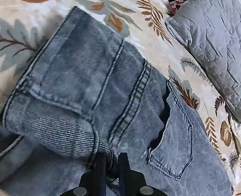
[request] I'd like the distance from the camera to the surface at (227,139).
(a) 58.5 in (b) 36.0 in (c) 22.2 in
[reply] (c)
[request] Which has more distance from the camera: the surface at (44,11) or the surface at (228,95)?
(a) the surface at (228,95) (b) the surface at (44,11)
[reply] (a)
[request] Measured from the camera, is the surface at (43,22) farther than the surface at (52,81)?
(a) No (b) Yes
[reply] (b)
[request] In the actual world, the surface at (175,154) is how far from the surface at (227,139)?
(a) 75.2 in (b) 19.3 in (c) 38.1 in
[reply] (b)
